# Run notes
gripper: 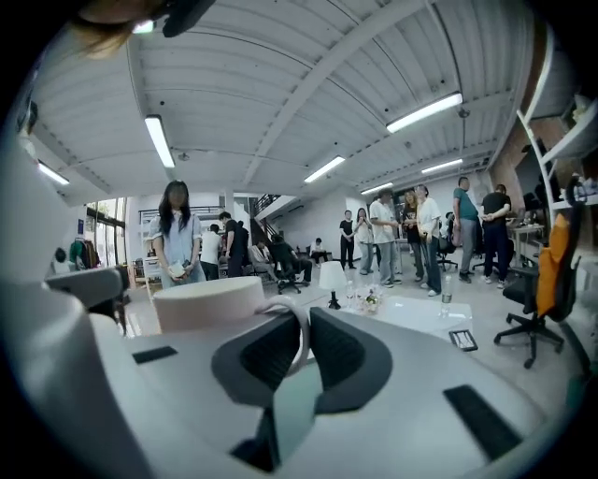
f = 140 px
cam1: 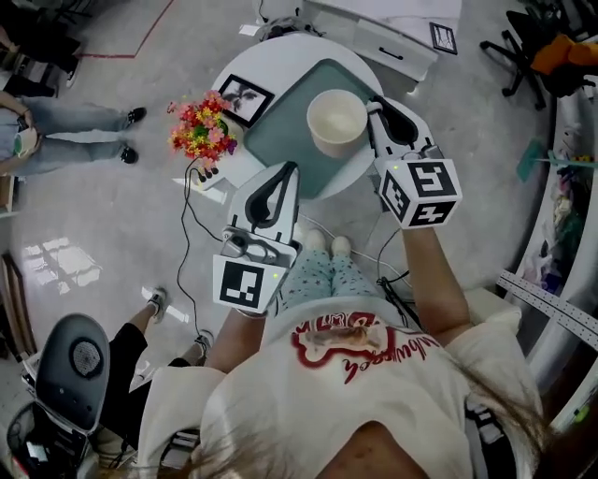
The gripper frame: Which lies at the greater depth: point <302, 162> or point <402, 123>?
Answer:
point <302, 162>
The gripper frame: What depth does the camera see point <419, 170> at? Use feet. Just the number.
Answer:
11.0
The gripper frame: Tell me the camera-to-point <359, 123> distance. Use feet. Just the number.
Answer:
6.7
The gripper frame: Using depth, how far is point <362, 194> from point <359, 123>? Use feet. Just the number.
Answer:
12.6
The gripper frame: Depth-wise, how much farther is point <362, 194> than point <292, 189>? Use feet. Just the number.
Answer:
2.6
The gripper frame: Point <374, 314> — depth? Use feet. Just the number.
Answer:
2.8
